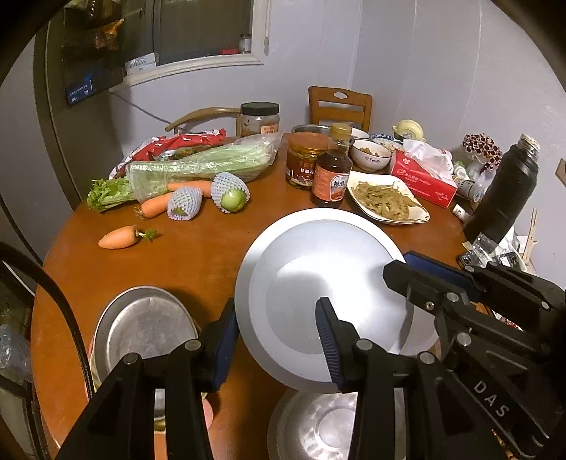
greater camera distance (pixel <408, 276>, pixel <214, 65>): pixel <214, 65>
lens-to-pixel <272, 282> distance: 135 mm
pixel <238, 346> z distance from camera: 219 mm
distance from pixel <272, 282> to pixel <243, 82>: 1322 mm
